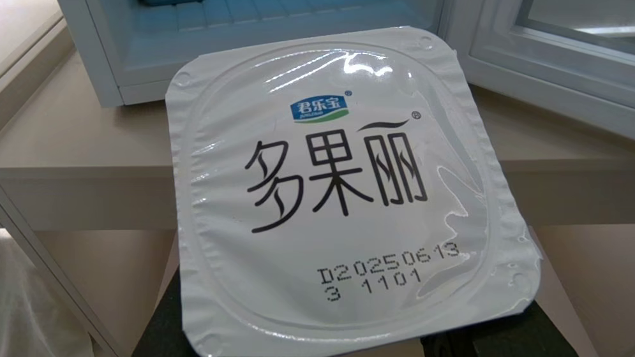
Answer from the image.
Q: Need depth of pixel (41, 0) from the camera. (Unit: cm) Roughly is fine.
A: 66
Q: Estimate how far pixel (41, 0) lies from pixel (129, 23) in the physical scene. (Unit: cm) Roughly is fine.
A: 38
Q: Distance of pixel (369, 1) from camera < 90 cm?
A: yep
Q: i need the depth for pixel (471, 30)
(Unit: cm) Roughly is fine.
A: 40
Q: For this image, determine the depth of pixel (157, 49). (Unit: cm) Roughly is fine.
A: 41
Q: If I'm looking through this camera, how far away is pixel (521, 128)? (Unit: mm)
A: 405
